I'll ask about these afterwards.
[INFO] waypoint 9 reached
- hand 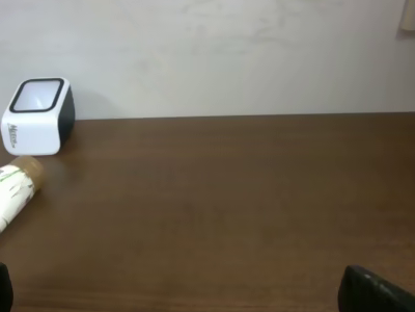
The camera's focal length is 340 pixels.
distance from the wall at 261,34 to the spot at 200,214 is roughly 0.336 m
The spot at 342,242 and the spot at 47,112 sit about 0.424 m from each other.
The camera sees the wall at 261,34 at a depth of 0.568 m.
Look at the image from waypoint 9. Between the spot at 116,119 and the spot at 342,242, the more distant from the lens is the spot at 116,119.
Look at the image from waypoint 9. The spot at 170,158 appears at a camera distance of 0.496 m.
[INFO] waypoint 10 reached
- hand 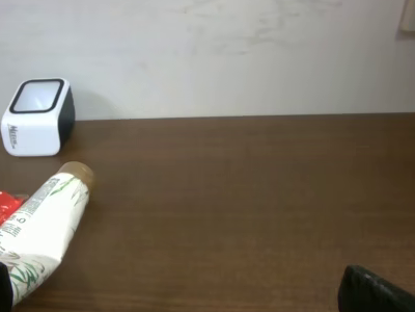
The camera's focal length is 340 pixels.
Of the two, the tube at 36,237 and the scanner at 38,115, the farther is the scanner.
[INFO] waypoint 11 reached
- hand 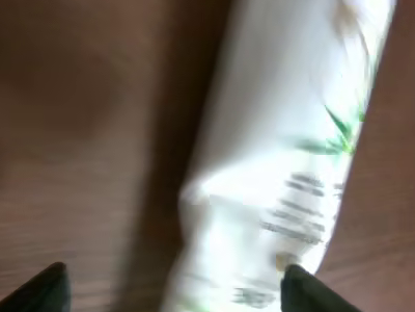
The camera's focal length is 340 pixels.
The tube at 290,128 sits 0.128 m from the camera.
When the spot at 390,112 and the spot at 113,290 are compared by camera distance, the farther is the spot at 390,112.
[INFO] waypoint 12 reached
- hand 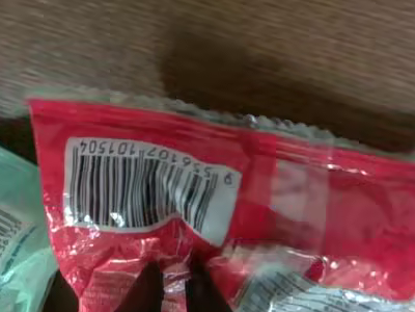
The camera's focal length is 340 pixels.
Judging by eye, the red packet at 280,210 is 0.088 m from the camera.
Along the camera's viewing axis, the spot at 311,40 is 0.094 m out.
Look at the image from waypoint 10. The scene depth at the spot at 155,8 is 0.538 m.
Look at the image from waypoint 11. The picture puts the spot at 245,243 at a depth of 0.132 m.
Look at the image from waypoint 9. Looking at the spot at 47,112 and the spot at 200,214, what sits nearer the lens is the spot at 200,214.
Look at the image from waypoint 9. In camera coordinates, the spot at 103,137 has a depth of 0.557 m.
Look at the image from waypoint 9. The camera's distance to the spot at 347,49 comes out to 0.589 m.
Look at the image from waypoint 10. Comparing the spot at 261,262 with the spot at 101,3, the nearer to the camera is the spot at 261,262.
